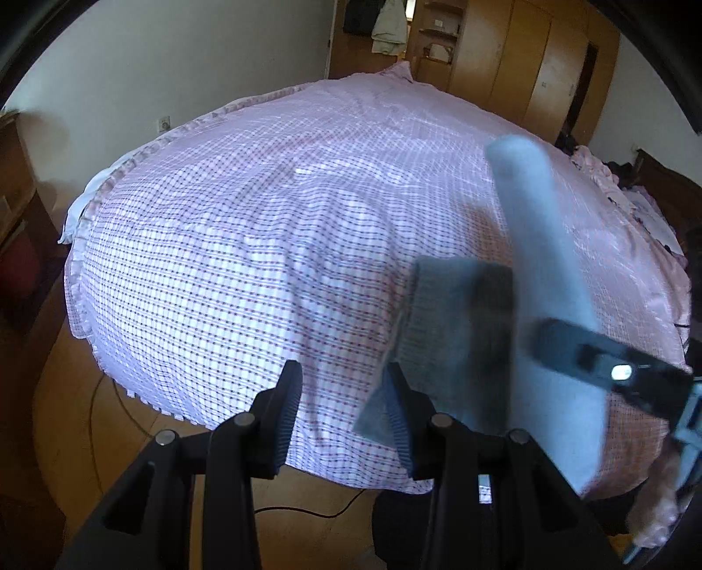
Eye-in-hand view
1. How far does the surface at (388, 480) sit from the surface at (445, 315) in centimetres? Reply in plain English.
Around 14.1 centimetres.
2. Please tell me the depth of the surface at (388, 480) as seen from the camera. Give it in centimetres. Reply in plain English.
That's 17.9 centimetres.
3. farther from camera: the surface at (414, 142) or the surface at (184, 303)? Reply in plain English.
It's the surface at (414, 142).
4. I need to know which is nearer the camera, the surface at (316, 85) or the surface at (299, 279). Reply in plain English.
I'd say the surface at (299, 279).
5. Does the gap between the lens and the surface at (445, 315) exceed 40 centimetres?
no
